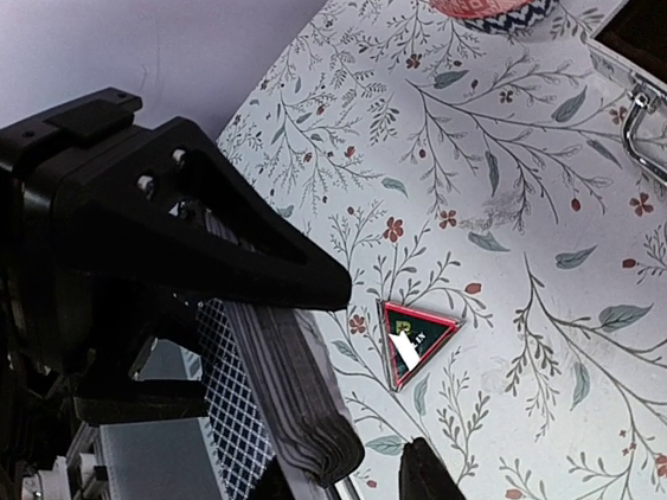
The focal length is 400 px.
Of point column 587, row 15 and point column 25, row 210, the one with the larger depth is point column 587, row 15.
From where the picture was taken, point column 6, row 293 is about 0.090 m away.
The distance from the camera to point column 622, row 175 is 0.196 m.
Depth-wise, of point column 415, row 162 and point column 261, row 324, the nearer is point column 261, row 324.
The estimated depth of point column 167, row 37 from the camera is 0.493 m.
